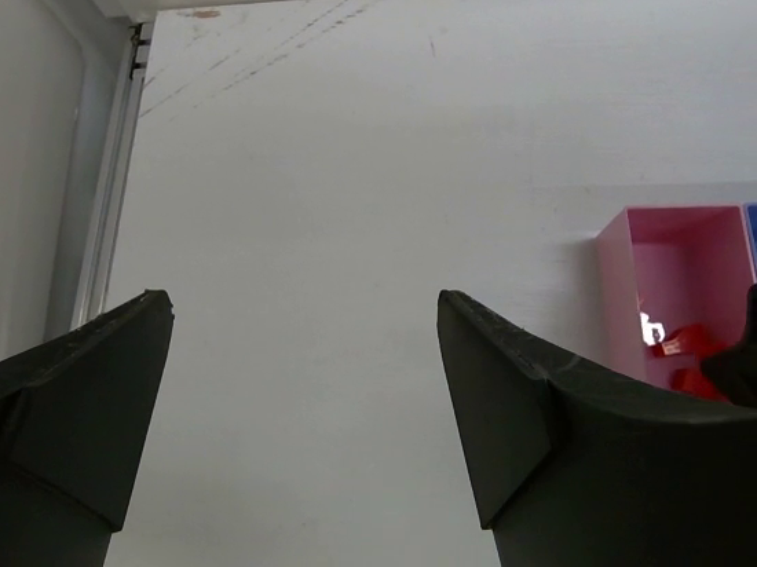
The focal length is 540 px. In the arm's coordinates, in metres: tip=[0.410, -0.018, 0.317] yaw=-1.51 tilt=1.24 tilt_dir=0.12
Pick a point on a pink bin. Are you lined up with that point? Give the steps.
Pink bin: at (676, 263)
Spot straight below the gripper: (376, 390)
Gap right in the image ≈ 0.239 m
Gap up in the image ≈ 0.092 m
Image right, in the arm's axes = (cos(yaw), sin(yaw)) = (cos(-1.51), sin(-1.51)) = (0.061, -0.998)
Image up, in the arm's axes = (-sin(yaw), cos(yaw)) = (0.998, 0.061)
Move = gap right × image right + gap up × image up = 0.239 × (0.061, -0.998) + 0.092 × (0.998, 0.061) = (0.106, -0.233) m
Target = tip + move = (0.410, -0.018) + (0.106, -0.233) = (0.516, -0.251) m
Distance to move = √(0.106² + (-0.233)²) = 0.256 m
Lined up (within 0.02 m)? 0.256 ≥ 0.02, so no
